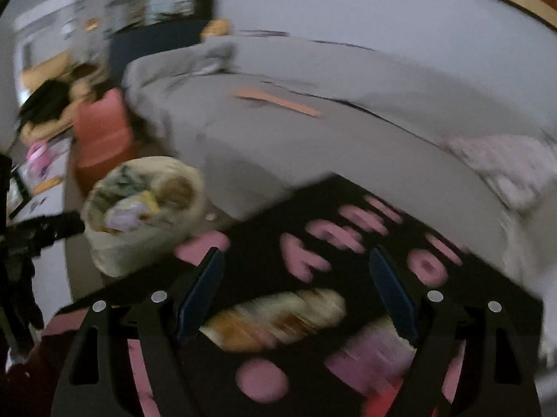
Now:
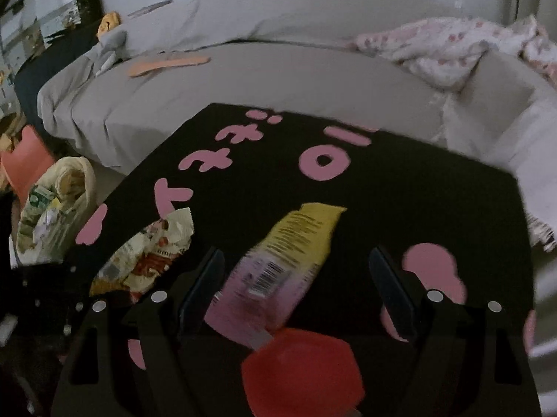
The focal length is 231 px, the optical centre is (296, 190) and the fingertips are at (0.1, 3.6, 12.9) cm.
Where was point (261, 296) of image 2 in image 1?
[386, 360]
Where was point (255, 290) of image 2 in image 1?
[384, 356]
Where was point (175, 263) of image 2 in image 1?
[318, 332]
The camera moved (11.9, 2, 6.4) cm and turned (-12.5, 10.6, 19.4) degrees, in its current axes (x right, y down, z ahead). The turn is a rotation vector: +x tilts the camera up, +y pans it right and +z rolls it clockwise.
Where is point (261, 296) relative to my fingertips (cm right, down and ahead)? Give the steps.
Match in image 1: (386, 360)
Lens distortion: too large to triangulate
Estimated depth ≈ 14.5 cm
Right of the camera ≈ -2.4 cm
Down from the camera ≈ 7.3 cm
From the fingertips = (right, down, depth) - fingertips = (-2.4, 7.3, 14.5) - (0.1, 3.6, 12.9) = (-2.5, 3.7, 1.6) cm
Would closing now pinch that exact spot? no
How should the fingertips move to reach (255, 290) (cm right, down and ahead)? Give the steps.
Match in image 1: (384, 356)
Lens distortion: too large to triangulate
Estimated depth ≈ 14.7 cm
Right of the camera ≈ -2.9 cm
Down from the camera ≈ 6.9 cm
From the fingertips = (right, down, depth) - fingertips = (-2.9, 6.9, 14.7) - (0.1, 3.6, 12.9) = (-3.0, 3.3, 1.8) cm
Would closing now pinch that exact spot? no
